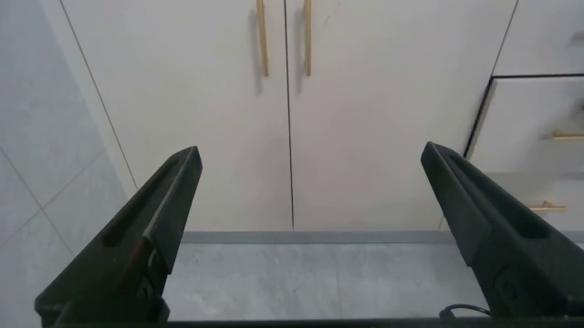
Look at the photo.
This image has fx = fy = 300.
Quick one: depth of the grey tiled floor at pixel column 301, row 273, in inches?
It's 33.4 in away.
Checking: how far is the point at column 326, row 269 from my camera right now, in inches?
Its depth is about 33.8 in.
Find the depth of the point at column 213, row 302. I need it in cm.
79.4 cm, roughly.
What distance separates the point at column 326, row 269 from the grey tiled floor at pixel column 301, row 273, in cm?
Around 7.3 cm.
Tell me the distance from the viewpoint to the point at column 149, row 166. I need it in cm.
Close to 69.1 cm.
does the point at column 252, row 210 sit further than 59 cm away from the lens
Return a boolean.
True
